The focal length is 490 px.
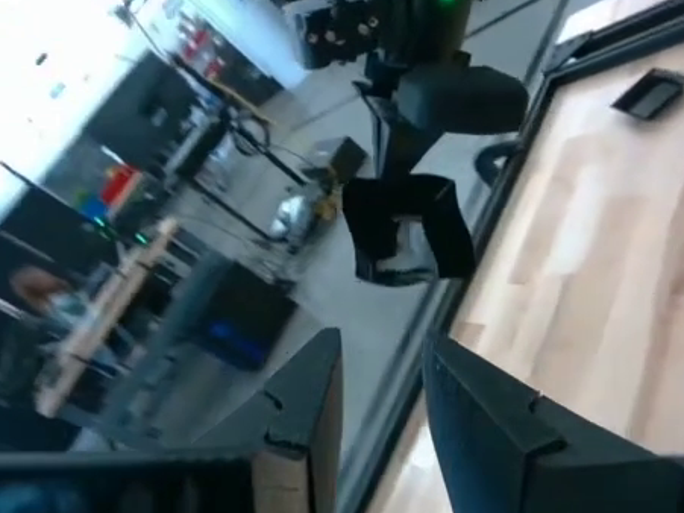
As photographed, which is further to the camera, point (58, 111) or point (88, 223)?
point (58, 111)

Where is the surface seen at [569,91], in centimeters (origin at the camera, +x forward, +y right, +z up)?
(69.2, 32.0, 23.1)

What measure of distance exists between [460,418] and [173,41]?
5475 millimetres

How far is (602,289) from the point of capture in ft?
1.536

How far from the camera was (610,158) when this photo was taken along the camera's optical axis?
56.0cm

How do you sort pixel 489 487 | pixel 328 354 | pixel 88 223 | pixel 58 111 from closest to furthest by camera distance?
1. pixel 489 487
2. pixel 328 354
3. pixel 88 223
4. pixel 58 111

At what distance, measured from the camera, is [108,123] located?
2.970m

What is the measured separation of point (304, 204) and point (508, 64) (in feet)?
5.198

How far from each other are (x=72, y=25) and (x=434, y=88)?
4829mm

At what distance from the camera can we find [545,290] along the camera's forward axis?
519 millimetres

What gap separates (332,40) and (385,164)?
9.6 cm

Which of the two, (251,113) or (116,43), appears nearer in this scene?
(251,113)

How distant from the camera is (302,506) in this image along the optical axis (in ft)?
0.199

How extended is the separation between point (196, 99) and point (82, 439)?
10.255 ft

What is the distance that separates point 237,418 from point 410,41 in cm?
27.8

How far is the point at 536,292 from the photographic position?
528 mm

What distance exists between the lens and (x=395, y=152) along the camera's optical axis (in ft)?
1.121

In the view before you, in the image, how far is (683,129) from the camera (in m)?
0.506

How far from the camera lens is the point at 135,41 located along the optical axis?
4.349 meters

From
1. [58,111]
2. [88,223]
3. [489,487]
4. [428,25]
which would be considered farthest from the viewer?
[58,111]

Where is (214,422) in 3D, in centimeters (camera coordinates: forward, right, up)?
(283.4, -74.2, -96.9)

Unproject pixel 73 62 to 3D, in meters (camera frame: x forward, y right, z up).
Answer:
(4.095, -2.240, 1.612)
